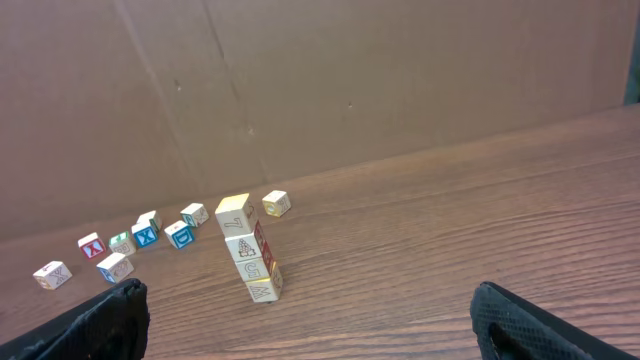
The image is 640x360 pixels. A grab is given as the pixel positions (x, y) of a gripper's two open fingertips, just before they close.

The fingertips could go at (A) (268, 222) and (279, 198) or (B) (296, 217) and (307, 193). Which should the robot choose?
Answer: A

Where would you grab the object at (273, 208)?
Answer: [[267, 218], [292, 199]]

